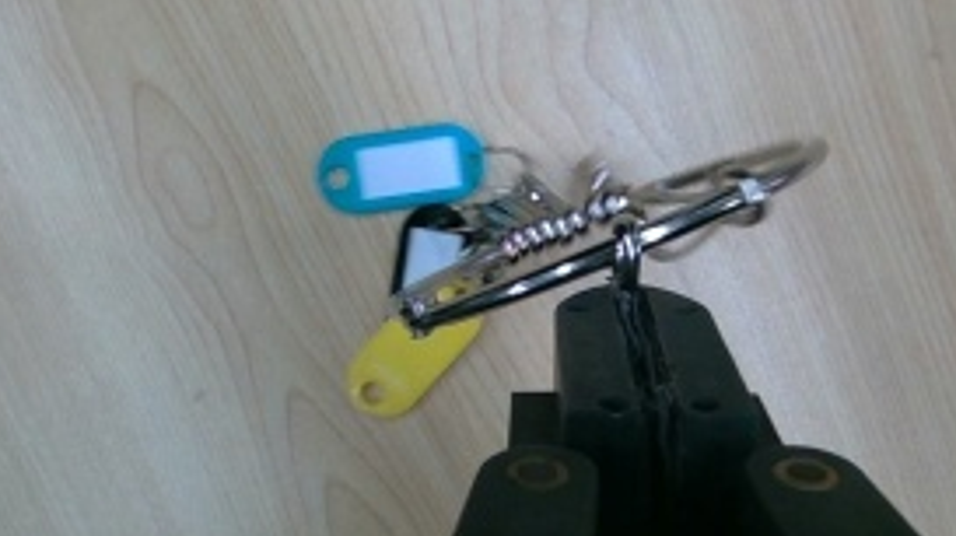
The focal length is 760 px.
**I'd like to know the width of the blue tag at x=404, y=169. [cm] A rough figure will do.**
2 cm.

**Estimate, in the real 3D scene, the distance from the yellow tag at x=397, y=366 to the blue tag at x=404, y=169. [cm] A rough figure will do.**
5 cm.

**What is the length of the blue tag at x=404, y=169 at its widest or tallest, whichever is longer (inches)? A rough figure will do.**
2 in.

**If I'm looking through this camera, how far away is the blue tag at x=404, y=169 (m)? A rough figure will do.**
0.21 m.

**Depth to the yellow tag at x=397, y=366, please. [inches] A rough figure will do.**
8 in.

